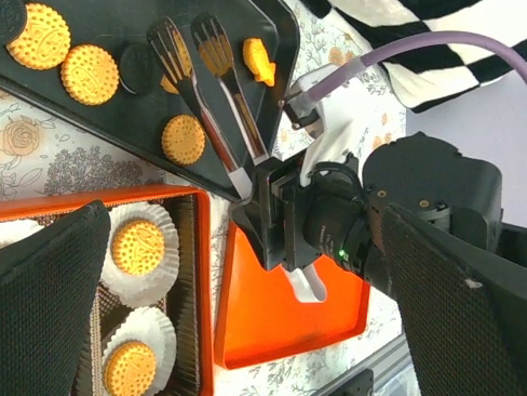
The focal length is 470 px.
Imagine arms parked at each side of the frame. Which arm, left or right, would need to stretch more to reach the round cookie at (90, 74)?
right
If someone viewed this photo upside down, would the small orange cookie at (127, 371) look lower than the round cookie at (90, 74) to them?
no
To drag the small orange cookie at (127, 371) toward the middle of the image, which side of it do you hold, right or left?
right
